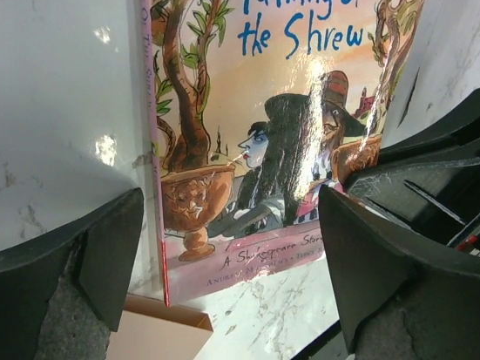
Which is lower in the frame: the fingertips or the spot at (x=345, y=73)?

the fingertips

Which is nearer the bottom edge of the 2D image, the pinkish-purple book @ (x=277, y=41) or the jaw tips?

the jaw tips

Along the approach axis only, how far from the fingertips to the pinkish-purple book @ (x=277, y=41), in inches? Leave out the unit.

1.7

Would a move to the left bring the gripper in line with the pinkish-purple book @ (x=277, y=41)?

no

